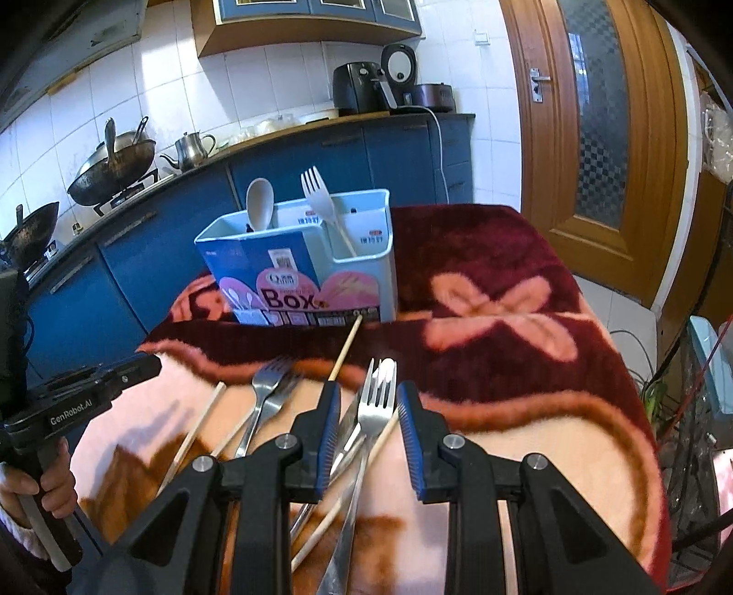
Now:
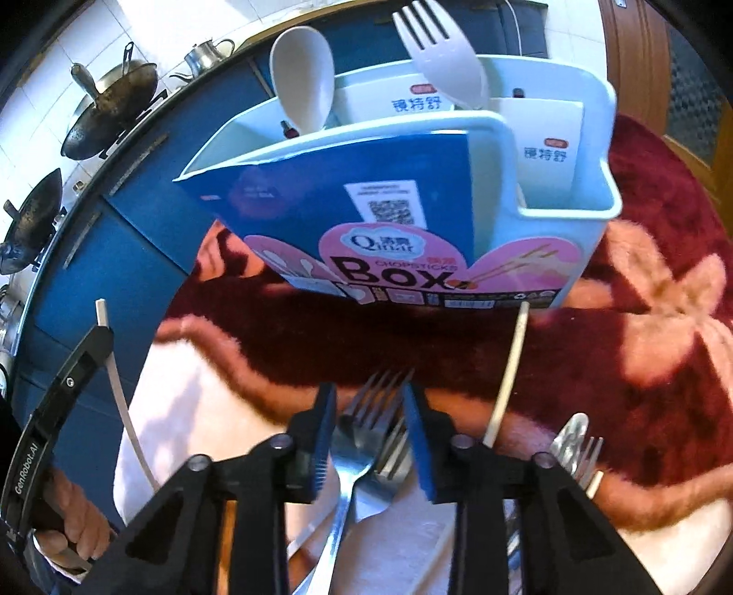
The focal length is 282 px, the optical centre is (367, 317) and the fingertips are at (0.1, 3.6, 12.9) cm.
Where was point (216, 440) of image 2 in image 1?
[179, 403]
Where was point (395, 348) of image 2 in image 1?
[290, 344]
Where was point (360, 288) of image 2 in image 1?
[274, 313]
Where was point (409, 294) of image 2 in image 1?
[299, 315]
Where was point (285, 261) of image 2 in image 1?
[238, 296]
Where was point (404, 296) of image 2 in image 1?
[297, 318]
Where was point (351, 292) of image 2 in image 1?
[270, 318]
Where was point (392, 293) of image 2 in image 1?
[291, 316]
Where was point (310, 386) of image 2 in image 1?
[243, 364]
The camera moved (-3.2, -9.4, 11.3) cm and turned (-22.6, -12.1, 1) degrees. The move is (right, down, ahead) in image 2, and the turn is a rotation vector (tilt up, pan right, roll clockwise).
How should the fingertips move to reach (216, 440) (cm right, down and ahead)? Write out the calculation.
Match in image 1: (179, 403)
Lens distortion: large, but it mostly cancels out here
Corrected for the turn = (179, 403) rotated by (22.6, 12.1, -1) degrees = (261, 288)
Parallax in y = 288 - 440 = -152 px
Pixels from centre = 288 - 317 = -29 px
Depth = (focal length * move down - pixels from centre * move ahead) / parallax = (282 * (-9.4) - (-29) * 11.3) / (-152) = (-2650.8 - (-327.7)) / (-152) = -2323.1 / (-152) = 15.3 cm
Right of the camera ~ -9.9 cm
Down from the camera ~ 8.1 cm
From the fingertips = (right, down, depth) - fingertips = (-9.9, 8.1, 15.3) - (0.1, 3.6, 12.9) = (-10.0, 4.5, 2.4) cm
Is that point where the fingertips would close? no
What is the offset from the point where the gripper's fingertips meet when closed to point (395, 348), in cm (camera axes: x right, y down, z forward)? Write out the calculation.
Match in image 1: (290, 344)
Lens distortion: small
Corrected for the turn = (290, 344) rotated by (22.6, 12.1, -1) degrees = (350, 232)
Parallax in y = 232 - 348 = -116 px
Pixels from centre = 232 - 317 = -85 px
Depth = (focal length * move down - pixels from centre * move ahead) / parallax = (282 * (-9.4) - (-85) * 11.3) / (-116) = (-2650.8 - (-960.5)) / (-116) = -1690.3 / (-116) = 14.6 cm
Right of the camera = (x - centre x) * depth / focal length = (395 - 367) * 14.6 / 282 = 1.4 cm
Down from the camera = (y - centre y) * depth / focal length = (348 - 317) * 14.6 / 282 = 1.6 cm
From the fingertips = (right, down, depth) - fingertips = (1.4, 1.6, 14.6) - (0.1, 3.6, 12.9) = (1.3, -2.0, 1.7) cm
Is that point where the fingertips would close? no
